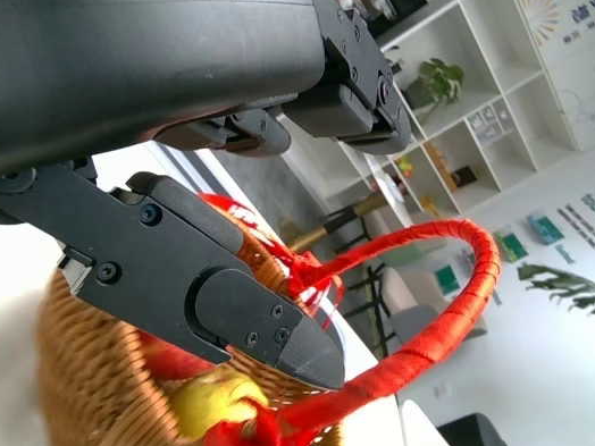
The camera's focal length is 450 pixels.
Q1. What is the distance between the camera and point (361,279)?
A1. 3.525 m

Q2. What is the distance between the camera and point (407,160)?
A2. 3.678 m

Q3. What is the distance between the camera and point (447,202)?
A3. 3.892 m

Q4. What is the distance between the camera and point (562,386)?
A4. 2.351 m

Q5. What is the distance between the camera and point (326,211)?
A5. 3.722 m

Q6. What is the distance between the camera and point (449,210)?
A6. 3.885 m

